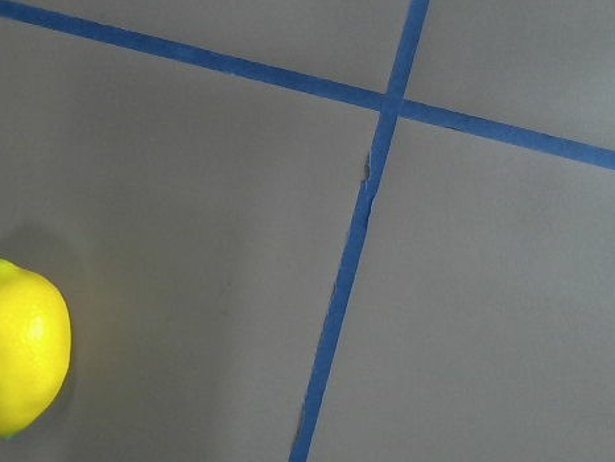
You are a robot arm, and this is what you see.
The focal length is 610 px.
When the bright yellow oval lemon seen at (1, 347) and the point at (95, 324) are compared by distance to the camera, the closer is the bright yellow oval lemon seen at (1, 347).
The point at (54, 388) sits 32.3 centimeters from the camera.
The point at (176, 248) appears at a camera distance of 34.9 centimeters.
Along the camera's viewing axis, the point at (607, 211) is 34.8 centimeters out.
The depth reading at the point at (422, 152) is 34.4 centimeters.
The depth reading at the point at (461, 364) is 35.6 centimeters.
